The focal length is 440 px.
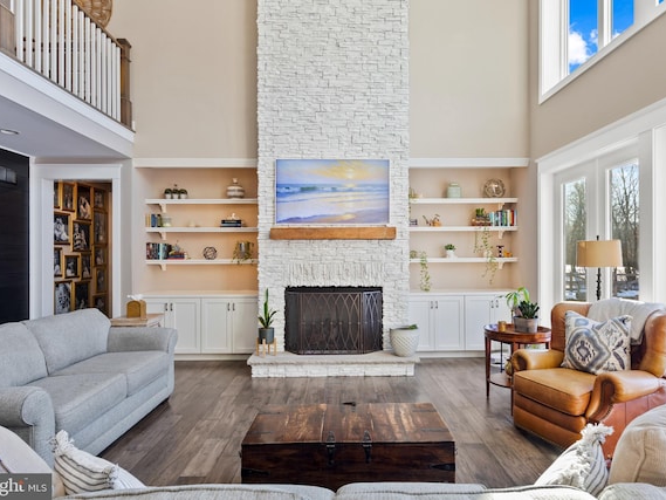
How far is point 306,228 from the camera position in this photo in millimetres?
5152

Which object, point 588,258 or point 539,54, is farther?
point 539,54

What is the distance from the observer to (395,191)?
5.23 metres

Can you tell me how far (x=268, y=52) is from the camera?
5.21m

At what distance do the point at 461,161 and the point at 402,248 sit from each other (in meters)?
1.46

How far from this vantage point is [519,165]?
5.57 meters

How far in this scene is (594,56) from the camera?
4.06m

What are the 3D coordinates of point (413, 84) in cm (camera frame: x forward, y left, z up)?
(566, -104, 213)

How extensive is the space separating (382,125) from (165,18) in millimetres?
3094

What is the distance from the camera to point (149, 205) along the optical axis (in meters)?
5.97

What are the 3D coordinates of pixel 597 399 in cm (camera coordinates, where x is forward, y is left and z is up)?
(263, -161, -91)

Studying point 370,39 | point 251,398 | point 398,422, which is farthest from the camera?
point 370,39

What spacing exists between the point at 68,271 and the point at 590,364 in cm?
681

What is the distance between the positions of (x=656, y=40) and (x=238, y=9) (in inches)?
180

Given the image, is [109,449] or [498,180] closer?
[109,449]

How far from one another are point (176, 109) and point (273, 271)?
2415 millimetres

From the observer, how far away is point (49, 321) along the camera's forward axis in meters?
3.42

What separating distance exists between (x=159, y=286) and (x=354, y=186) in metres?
2.98

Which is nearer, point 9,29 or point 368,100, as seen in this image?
point 9,29

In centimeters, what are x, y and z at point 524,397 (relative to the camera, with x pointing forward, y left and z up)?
(312, -138, -106)

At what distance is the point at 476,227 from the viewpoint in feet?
19.0

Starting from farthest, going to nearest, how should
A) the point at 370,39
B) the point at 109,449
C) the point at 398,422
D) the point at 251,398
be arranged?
1. the point at 370,39
2. the point at 251,398
3. the point at 109,449
4. the point at 398,422

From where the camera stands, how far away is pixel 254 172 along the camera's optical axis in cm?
607
